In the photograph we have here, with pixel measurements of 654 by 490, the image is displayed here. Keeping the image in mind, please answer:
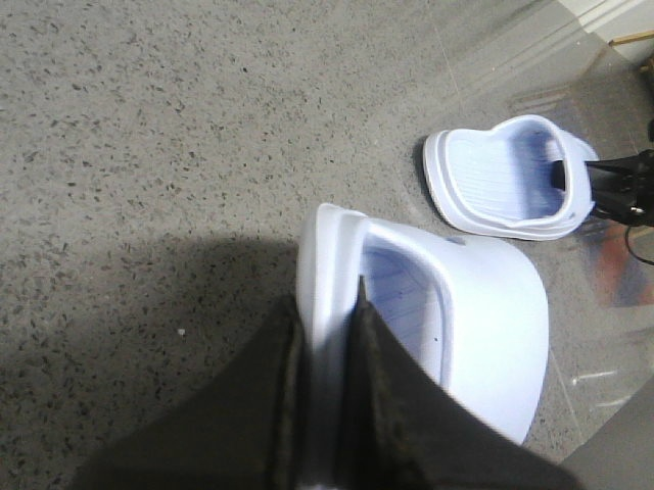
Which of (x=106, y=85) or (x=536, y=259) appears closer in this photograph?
(x=106, y=85)

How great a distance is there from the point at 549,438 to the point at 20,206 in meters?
0.360

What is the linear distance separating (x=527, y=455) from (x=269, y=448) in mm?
32

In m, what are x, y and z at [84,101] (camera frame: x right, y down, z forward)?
(-0.099, -0.049, 0.206)

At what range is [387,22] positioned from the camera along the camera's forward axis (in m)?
0.425

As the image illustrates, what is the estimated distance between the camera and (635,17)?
1.085 metres

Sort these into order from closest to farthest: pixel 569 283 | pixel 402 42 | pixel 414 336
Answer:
1. pixel 414 336
2. pixel 402 42
3. pixel 569 283

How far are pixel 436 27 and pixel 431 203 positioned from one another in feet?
0.733

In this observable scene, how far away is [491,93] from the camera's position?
533 mm

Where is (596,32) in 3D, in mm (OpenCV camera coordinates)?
(587, -416, 1106)

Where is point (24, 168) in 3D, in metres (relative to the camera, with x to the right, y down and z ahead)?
(-0.108, -0.019, 0.180)

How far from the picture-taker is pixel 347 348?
0.375 feet

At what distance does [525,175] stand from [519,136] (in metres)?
0.035

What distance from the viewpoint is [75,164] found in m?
0.193

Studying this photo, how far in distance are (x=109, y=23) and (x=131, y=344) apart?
0.472 ft

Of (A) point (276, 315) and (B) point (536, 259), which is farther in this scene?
(B) point (536, 259)

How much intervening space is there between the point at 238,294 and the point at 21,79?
119 mm

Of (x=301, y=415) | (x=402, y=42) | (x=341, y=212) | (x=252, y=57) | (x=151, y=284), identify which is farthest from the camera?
(x=402, y=42)

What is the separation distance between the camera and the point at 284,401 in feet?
0.256

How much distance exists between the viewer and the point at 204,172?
0.769 feet

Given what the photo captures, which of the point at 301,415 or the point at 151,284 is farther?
the point at 151,284

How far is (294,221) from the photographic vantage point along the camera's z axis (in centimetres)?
26.4

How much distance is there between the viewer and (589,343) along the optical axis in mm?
470
